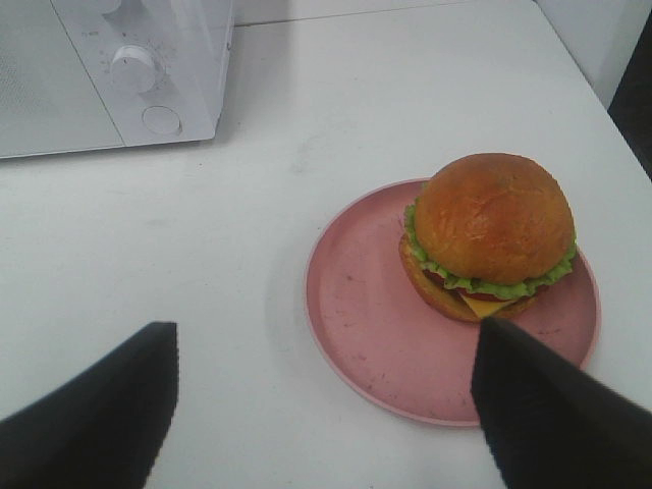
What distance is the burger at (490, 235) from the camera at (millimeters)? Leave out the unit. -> 324
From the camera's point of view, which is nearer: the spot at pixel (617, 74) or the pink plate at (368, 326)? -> pink plate at (368, 326)
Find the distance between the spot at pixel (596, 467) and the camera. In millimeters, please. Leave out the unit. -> 73
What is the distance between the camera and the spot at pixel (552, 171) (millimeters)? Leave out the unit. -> 476
